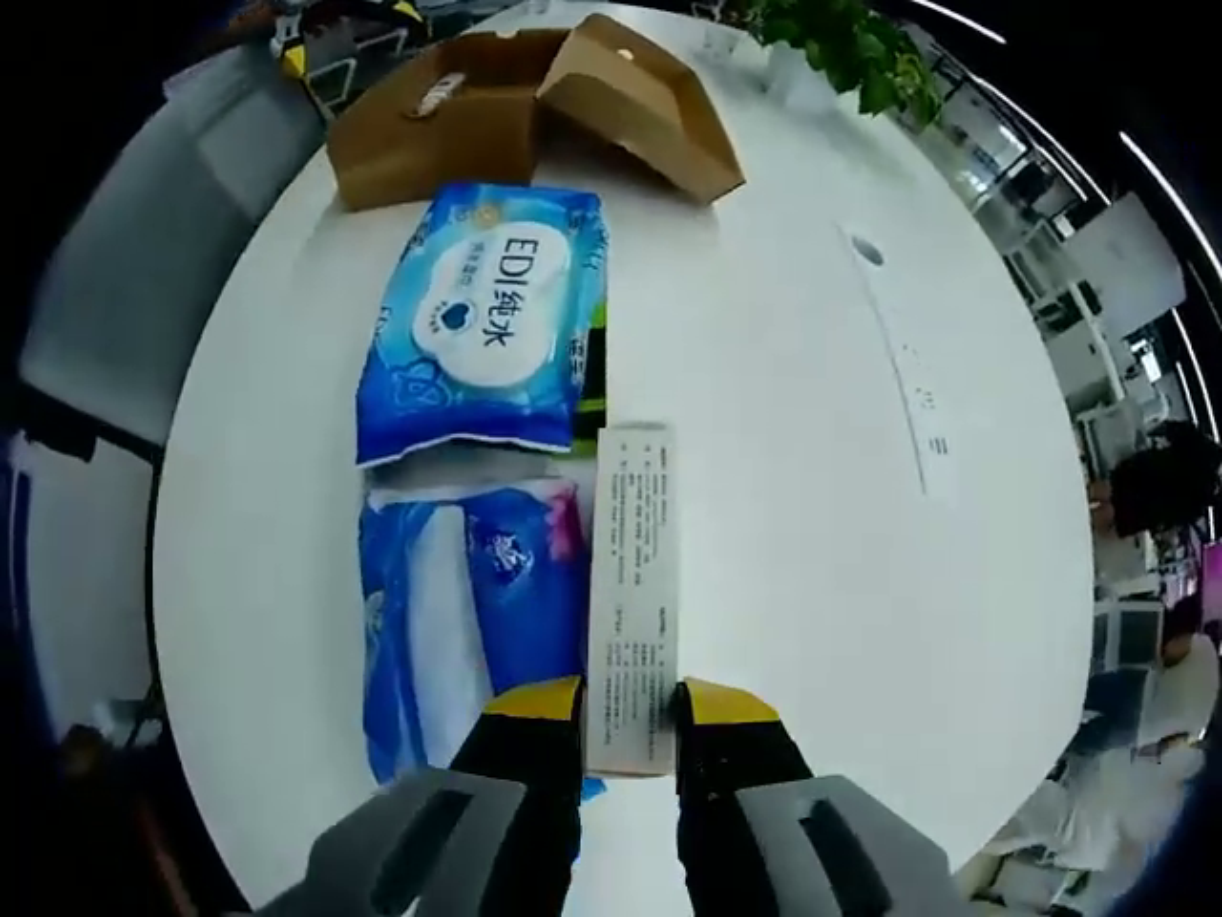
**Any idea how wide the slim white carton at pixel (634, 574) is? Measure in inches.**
From the image, the width of the slim white carton at pixel (634, 574) is estimated at 1.1 inches.

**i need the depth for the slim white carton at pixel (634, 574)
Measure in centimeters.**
Measured from the camera, the slim white carton at pixel (634, 574) is 12.8 centimeters away.

